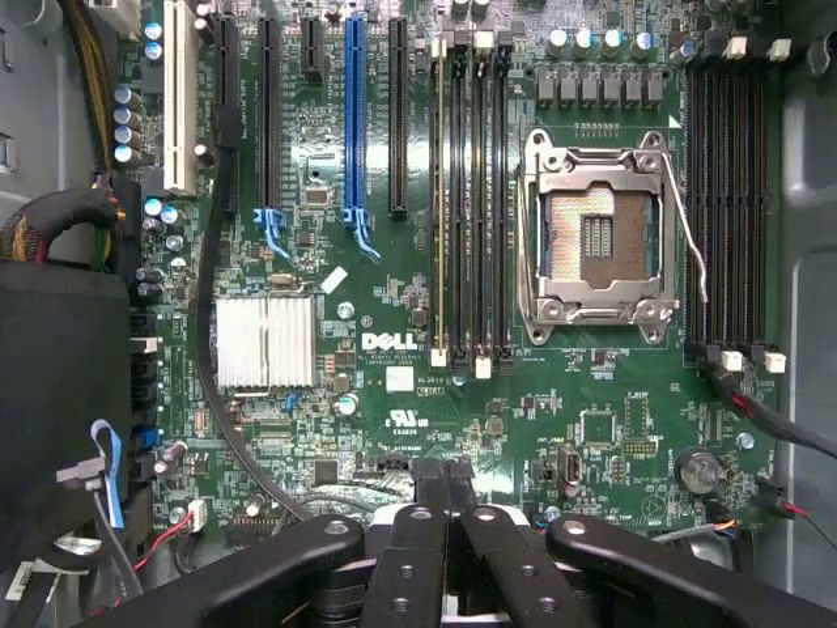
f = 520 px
If I drag the CPU socket straight away from the silver heatsink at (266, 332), which way does it move in the image, left or right?
A) right B) left
-> A) right
When handing tools across in bottom-to-top image order, which of the CPU socket or the silver heatsink passes over last?
A) the CPU socket B) the silver heatsink
-> A) the CPU socket
If the CPU socket is struck on the side facing toward the silver heatsink, which way does it get knocked from the camera's view, right or left?
A) left B) right
-> B) right
Scanning the photo from top to bottom, do you reach the silver heatsink before the CPU socket?
A) no B) yes
-> A) no
